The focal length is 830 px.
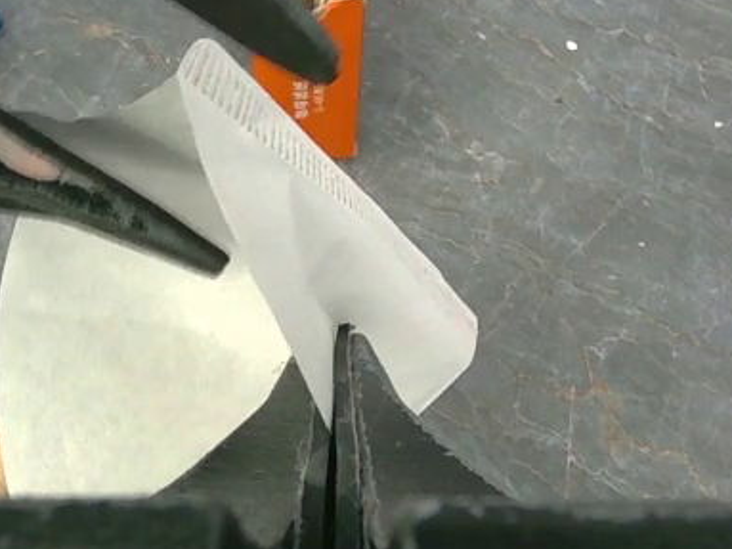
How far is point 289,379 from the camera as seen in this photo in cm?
11.9

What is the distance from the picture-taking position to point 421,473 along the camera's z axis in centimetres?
8.5

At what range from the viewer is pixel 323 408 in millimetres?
106

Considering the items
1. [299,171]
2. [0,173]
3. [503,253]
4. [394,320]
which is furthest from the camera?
[503,253]

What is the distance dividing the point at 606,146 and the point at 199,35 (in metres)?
0.252

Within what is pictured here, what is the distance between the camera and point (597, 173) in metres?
0.472

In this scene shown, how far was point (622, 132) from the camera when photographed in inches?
19.02

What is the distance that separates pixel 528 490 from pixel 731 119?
25.4 centimetres

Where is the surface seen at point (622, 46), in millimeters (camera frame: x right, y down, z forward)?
(157, -140, 508)

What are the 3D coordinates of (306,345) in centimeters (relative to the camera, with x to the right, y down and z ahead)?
(-0.9, 1.1, 13.0)

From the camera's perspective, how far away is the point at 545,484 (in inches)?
15.87

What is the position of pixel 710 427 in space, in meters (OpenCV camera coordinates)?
(0.171, 0.076, 0.417)

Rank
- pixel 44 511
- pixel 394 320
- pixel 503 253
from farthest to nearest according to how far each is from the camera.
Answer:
1. pixel 503 253
2. pixel 394 320
3. pixel 44 511

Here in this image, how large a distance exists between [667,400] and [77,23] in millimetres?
403

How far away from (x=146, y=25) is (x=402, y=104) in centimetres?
16.6

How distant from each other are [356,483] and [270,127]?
2.72 inches

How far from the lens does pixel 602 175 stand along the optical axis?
472 mm

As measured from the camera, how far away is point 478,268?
1.464 ft

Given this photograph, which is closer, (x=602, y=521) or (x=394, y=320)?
(x=602, y=521)

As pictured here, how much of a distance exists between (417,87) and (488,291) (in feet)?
0.442

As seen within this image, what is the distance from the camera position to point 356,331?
14.8 centimetres

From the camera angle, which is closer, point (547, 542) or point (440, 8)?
point (547, 542)

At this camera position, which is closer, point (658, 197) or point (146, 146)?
point (146, 146)
